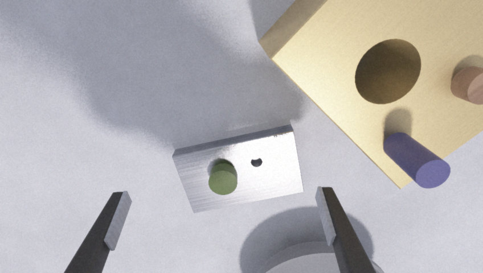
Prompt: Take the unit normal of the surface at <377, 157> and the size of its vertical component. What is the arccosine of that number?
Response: 0 deg

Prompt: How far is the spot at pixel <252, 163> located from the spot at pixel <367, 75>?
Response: 3 inches

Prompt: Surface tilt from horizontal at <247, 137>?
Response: 89 deg

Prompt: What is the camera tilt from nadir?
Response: 24 deg

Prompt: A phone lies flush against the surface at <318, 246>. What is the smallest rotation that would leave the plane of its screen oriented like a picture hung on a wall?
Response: 24 deg

